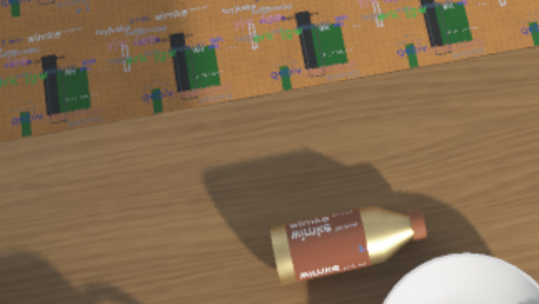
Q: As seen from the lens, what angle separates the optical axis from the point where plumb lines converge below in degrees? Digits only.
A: 16
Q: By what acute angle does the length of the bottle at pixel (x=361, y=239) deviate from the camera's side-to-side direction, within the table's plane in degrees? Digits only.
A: 11
